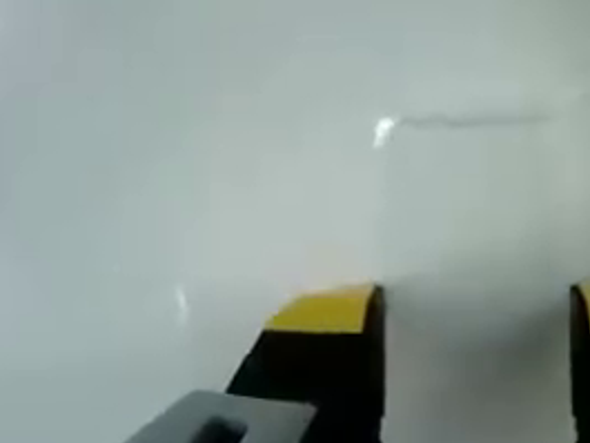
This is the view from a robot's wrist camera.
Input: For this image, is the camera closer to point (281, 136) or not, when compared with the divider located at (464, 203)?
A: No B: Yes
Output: A: No
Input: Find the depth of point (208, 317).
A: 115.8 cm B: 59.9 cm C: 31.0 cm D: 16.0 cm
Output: D: 16.0 cm
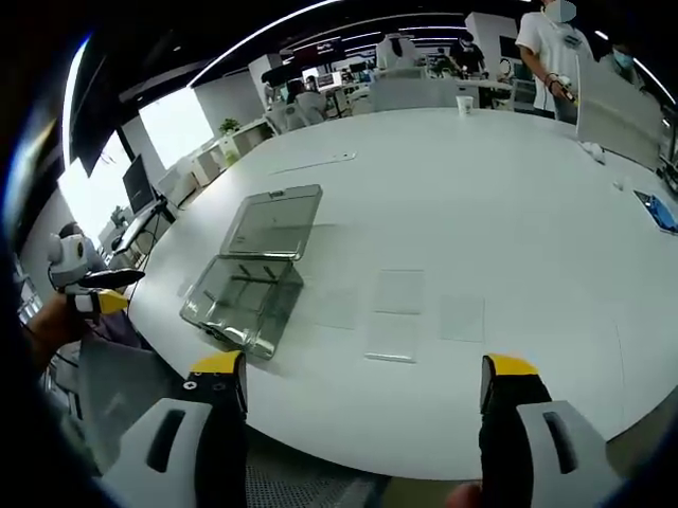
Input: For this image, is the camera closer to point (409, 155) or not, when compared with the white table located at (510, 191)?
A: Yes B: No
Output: B: No
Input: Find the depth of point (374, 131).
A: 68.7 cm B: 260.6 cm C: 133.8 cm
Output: A: 68.7 cm
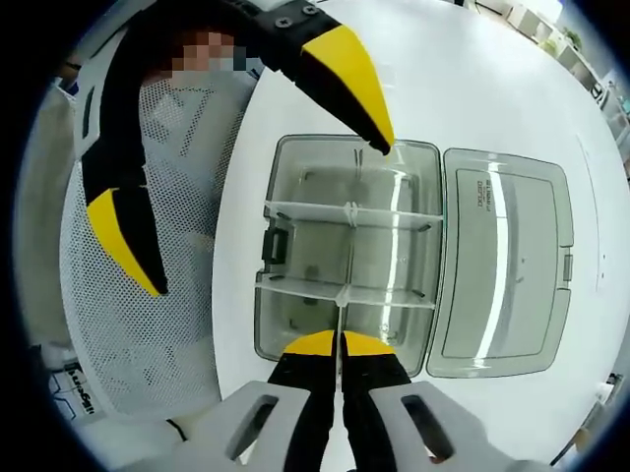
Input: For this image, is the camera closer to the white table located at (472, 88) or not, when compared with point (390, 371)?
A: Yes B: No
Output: B: No
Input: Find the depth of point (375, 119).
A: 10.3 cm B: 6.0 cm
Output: B: 6.0 cm
